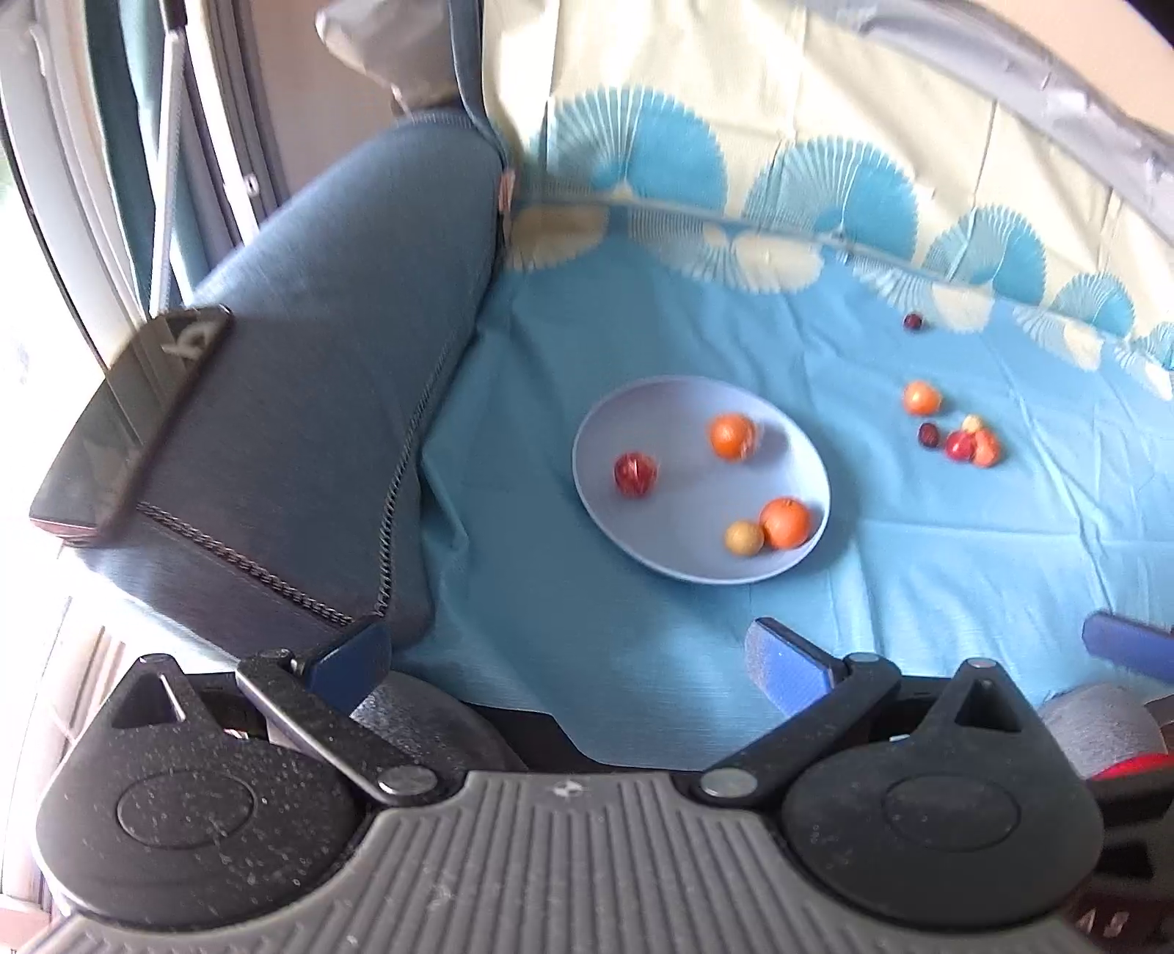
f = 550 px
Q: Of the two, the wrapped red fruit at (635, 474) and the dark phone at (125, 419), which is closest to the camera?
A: The dark phone
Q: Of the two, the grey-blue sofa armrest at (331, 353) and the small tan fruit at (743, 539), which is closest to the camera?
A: The grey-blue sofa armrest
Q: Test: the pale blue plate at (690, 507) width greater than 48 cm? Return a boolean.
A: False
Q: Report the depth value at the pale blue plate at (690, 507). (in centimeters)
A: 39.8 cm
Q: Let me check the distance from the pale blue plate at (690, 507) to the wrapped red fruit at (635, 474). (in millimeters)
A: 49 mm
